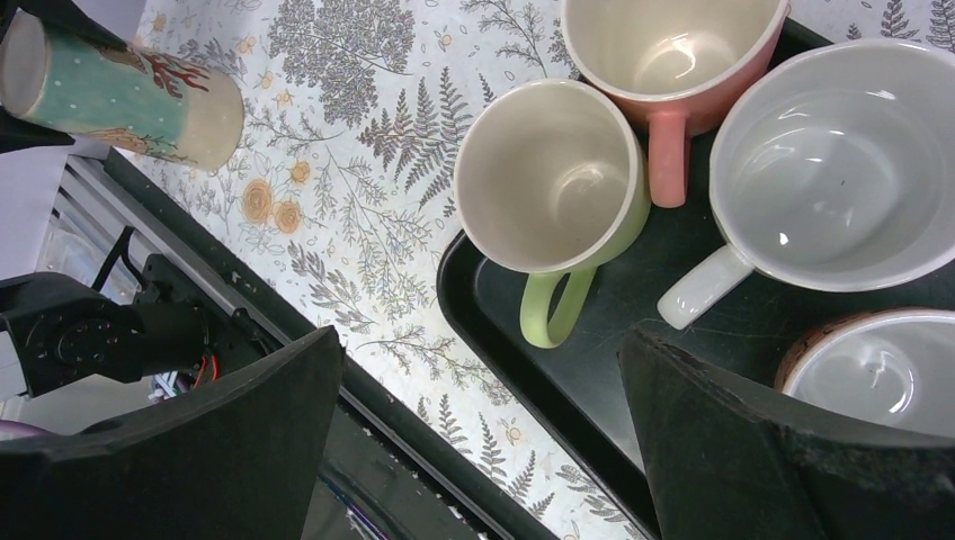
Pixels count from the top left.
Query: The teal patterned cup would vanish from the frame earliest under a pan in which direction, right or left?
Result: right
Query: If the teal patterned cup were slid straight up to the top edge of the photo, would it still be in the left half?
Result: yes
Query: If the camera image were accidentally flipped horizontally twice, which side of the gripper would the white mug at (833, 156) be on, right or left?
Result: right
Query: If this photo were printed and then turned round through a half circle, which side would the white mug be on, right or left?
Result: left
